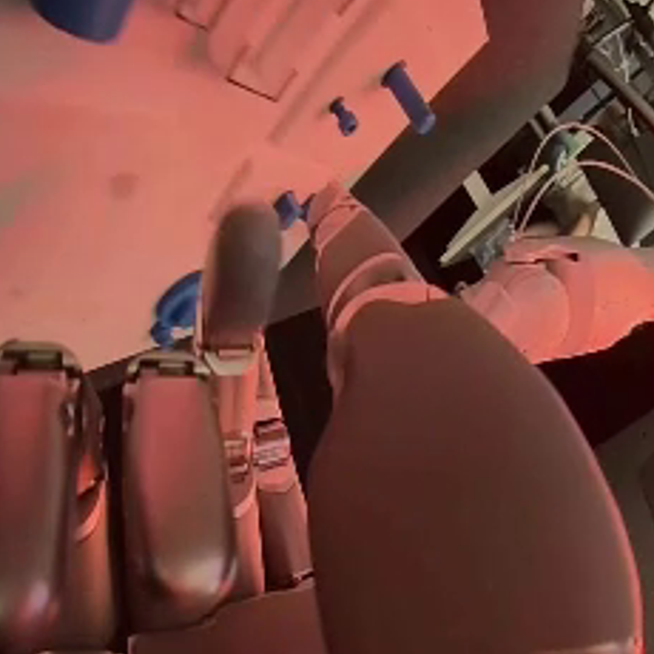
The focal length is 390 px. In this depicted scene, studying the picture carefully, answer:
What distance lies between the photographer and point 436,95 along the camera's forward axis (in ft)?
1.117

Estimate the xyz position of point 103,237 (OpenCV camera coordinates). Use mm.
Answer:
(-130, -44, 200)

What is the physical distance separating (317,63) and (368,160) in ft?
0.538

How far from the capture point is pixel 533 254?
384 millimetres

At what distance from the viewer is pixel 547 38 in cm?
37.5

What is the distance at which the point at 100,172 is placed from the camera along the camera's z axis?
164 millimetres

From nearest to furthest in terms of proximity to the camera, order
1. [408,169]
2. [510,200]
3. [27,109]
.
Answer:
[27,109], [408,169], [510,200]

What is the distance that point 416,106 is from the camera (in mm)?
240

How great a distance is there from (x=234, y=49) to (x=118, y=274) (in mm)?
149

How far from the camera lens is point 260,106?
208mm

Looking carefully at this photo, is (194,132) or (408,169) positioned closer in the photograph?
(194,132)

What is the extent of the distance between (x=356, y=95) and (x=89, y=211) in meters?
0.180

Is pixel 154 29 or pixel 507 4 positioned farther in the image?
pixel 507 4

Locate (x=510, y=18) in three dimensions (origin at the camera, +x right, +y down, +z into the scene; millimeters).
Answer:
(170, -234, 295)

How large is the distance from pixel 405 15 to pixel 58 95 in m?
0.199

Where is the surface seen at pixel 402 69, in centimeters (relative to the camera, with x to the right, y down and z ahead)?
(5.2, -14.4, 24.4)

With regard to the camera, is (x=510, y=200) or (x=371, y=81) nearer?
(x=371, y=81)

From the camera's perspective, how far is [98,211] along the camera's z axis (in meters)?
0.182

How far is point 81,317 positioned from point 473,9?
0.344m

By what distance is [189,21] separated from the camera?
125 millimetres

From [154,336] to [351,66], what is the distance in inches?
9.75

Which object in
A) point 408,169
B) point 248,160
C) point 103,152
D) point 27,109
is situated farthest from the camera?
point 408,169

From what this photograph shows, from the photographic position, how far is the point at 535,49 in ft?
1.255
